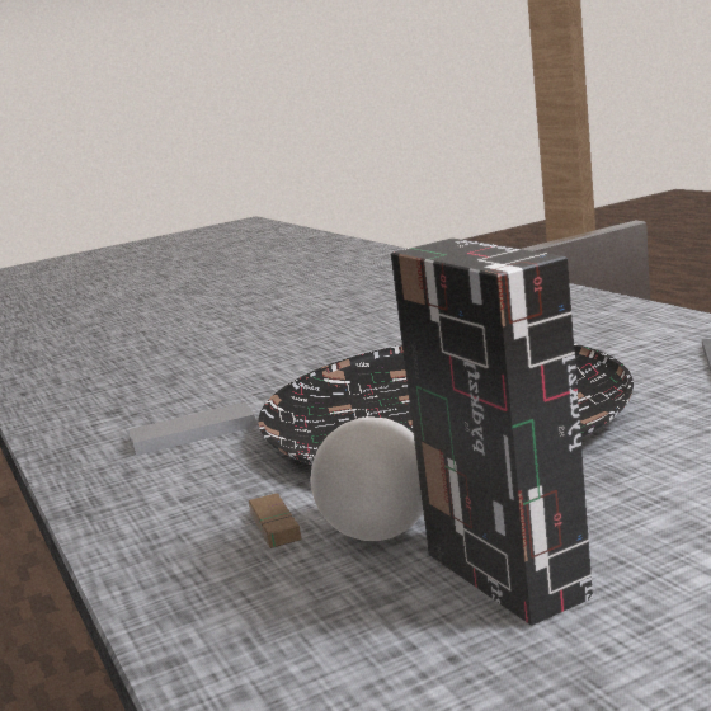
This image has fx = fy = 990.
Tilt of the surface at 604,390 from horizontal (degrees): 21
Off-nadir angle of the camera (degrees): 73
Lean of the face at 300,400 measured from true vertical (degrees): 66
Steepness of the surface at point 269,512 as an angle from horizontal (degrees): 0
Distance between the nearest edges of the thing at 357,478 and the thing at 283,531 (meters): 0.017
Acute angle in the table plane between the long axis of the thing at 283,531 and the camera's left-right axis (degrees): 72
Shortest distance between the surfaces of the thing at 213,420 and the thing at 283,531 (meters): 0.147
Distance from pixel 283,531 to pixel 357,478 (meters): 0.068
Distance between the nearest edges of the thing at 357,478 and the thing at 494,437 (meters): 0.008
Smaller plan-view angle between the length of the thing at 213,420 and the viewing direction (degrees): 74
